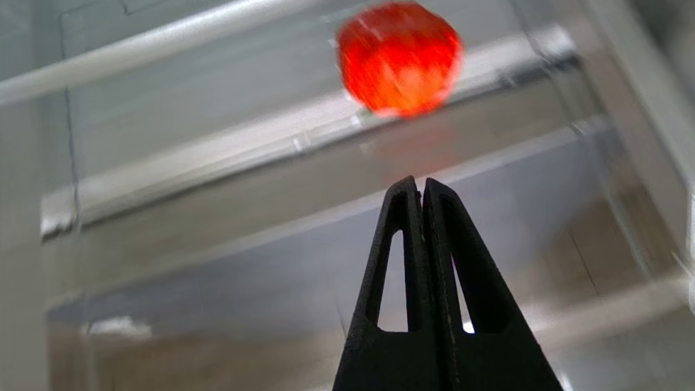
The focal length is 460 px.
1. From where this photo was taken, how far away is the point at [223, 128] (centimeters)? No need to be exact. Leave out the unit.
41
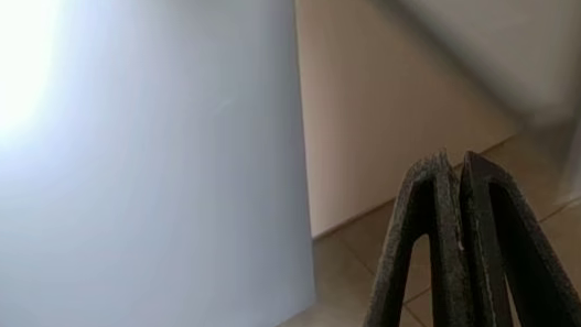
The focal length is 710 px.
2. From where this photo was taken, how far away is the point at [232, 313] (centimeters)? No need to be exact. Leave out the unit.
114
